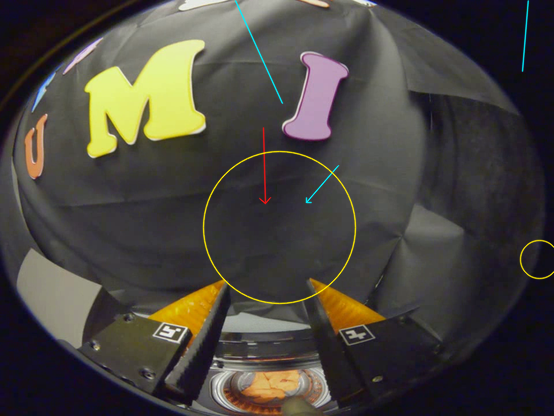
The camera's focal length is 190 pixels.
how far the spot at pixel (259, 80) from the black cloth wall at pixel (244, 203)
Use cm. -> ~35.4 centimetres
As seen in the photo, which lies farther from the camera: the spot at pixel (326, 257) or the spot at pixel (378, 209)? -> the spot at pixel (326, 257)
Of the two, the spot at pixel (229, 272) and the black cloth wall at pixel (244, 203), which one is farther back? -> the spot at pixel (229, 272)
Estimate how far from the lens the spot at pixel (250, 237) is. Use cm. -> ~56.6 centimetres
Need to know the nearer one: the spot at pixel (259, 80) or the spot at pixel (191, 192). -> the spot at pixel (259, 80)
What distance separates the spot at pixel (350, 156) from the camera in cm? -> ~45.1 centimetres
